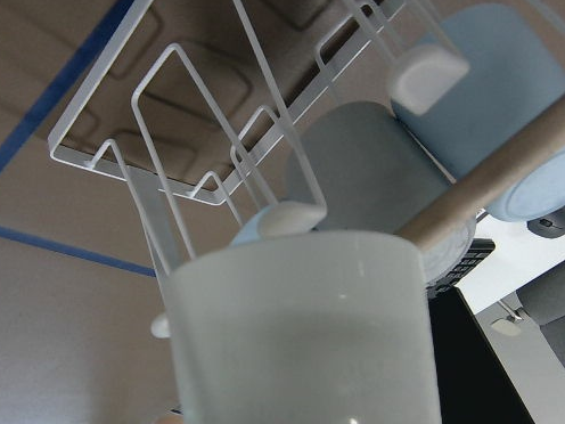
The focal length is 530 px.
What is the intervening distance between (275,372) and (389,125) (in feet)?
0.598

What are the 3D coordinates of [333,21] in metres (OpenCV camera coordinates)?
(0.030, -0.115, 0.322)

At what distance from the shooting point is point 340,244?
116mm

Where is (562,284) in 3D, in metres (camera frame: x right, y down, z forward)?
(1.023, 0.265, 1.931)

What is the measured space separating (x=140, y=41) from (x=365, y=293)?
22.7 cm

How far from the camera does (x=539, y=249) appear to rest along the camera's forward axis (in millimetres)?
1008

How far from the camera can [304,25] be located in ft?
1.043

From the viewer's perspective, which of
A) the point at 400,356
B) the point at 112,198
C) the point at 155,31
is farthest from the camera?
the point at 112,198

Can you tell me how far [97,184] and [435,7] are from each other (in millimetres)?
250

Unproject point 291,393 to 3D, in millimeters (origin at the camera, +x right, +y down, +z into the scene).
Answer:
(2, 38, 109)

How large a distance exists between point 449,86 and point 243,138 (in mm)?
224

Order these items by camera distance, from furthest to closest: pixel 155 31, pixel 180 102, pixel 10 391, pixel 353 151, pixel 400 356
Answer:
pixel 10 391 > pixel 180 102 > pixel 155 31 > pixel 353 151 > pixel 400 356

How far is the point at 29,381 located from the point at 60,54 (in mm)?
383

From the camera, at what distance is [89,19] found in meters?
0.271

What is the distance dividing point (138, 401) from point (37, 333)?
0.237 metres

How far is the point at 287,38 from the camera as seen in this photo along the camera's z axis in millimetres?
320

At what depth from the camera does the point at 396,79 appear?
150 millimetres

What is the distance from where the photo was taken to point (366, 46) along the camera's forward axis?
0.348m

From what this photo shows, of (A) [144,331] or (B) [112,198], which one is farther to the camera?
(A) [144,331]

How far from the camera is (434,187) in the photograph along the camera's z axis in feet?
0.780

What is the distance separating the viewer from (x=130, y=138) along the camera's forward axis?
13.28 inches

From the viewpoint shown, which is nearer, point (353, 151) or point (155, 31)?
point (353, 151)

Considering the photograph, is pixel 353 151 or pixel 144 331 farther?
pixel 144 331
